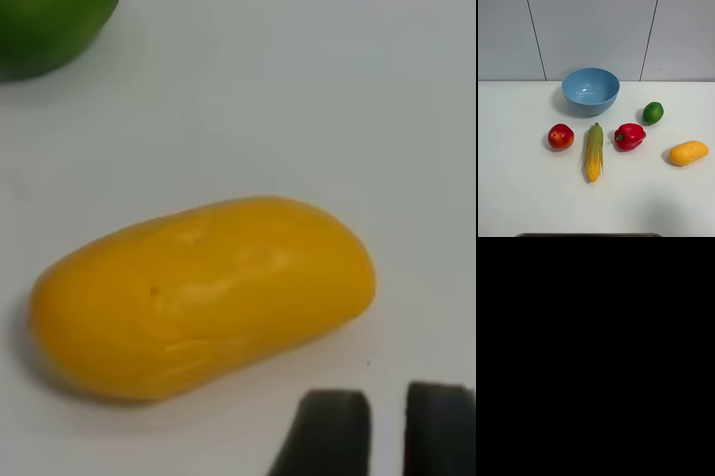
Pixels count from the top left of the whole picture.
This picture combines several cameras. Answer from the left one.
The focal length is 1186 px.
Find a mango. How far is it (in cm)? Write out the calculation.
Position in the image: (202, 297)
Endpoints: (43, 355), (349, 232)
Apparent size = √((349 − 43)² + (355 − 232)²) = 330 px
Physical size ≈ 10.7 cm
Depth = focal length × physical size ÷ apparent size = 1186 × 10.7 ÷ 330 = 38.5 cm
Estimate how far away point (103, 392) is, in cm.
37.4
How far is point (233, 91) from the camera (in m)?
0.486
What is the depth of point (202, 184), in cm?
45.4
